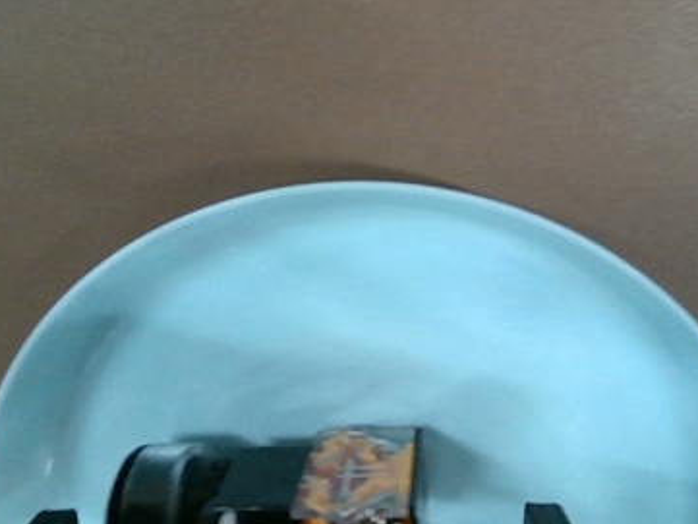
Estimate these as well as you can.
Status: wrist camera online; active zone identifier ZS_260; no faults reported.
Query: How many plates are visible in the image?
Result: There is one plate in the image.
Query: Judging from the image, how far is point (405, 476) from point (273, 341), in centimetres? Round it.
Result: 4 cm
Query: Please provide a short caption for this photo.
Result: Dark object with a patterned end on a round dish
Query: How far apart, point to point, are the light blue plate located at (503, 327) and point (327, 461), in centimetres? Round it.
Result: 5 cm
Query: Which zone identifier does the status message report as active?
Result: ZS_260
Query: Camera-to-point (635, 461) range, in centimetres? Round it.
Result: 17 cm
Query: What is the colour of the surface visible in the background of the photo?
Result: Plain brown
